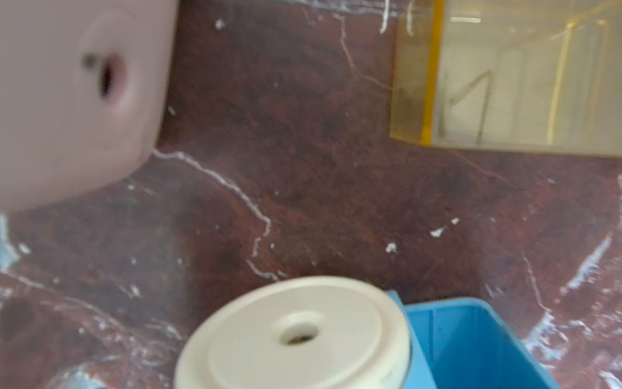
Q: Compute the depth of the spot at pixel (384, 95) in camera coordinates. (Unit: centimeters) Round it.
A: 9 centimeters
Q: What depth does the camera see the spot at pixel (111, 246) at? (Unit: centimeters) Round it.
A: 10 centimeters
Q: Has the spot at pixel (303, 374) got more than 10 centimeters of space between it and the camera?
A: no
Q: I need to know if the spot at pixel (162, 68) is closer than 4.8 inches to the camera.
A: yes
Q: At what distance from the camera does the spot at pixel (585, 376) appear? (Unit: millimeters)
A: 108 millimeters
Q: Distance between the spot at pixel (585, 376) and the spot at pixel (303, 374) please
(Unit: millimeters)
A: 123 millimeters
